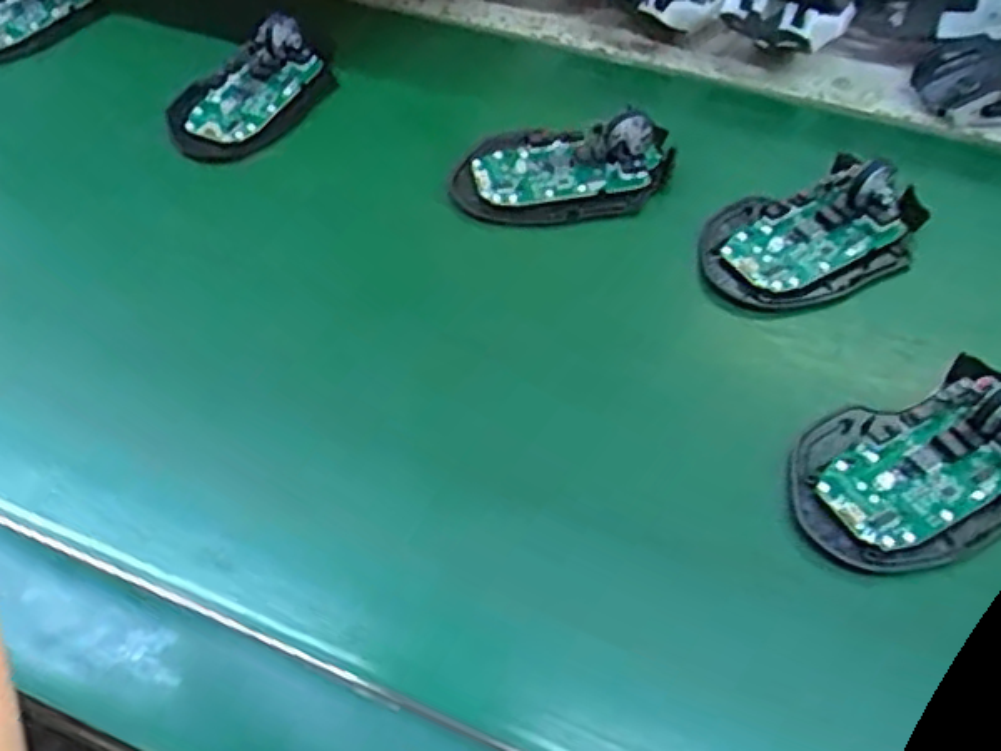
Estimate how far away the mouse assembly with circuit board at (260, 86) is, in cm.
55.5
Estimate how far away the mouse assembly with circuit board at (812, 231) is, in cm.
46.5
